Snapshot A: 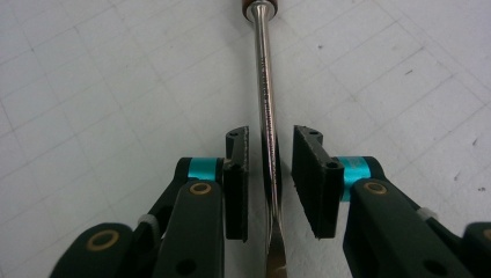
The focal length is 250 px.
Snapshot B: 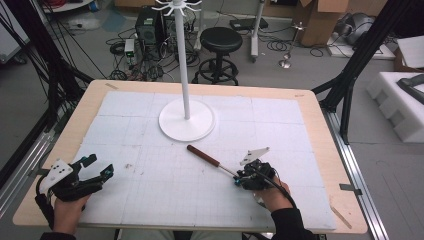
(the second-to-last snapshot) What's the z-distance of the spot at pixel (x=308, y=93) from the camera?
Approximately 12.2 cm.

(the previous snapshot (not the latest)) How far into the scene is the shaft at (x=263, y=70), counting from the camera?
Its depth is about 10.7 cm.

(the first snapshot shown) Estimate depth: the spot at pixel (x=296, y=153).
The spot at pixel (x=296, y=153) sits about 9.1 cm away.

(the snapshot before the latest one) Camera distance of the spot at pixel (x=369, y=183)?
Its depth is about 6.6 cm.

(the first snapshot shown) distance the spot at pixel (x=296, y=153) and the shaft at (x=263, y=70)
It comes to 3.9 cm.

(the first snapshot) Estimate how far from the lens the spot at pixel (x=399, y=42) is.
Around 12.9 cm.

